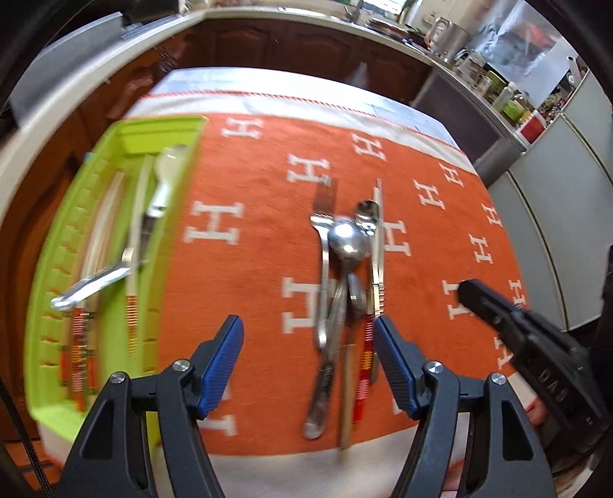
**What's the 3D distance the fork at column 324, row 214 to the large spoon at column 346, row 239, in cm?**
3.6 centimeters.

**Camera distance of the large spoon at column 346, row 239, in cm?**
20.6 centimeters.

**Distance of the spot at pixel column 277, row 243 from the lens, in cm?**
20.0 centimeters.

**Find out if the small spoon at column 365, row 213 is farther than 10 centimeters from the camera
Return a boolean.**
True

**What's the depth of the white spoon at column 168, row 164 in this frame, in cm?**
19.2 centimeters.

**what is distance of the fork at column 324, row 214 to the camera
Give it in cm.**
22.3 centimeters.

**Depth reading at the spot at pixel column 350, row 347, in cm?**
17.3 centimeters.

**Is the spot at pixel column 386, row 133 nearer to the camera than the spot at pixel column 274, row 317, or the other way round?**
The spot at pixel column 274, row 317.

